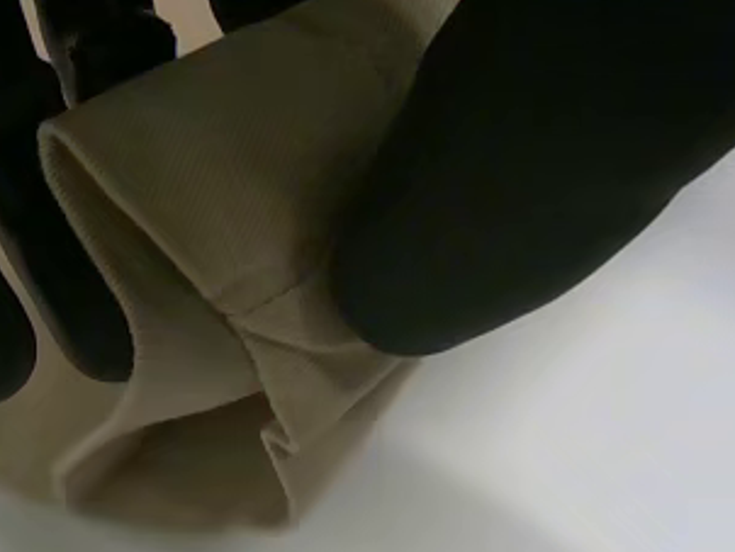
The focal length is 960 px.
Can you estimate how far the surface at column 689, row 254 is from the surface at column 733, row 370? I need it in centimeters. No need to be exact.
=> 3 cm
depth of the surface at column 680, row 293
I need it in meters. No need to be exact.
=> 0.21 m
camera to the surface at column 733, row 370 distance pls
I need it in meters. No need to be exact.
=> 0.20 m
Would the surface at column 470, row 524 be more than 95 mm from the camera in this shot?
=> yes
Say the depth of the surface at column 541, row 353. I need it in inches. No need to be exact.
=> 8 in
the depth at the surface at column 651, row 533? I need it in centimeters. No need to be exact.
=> 18 cm
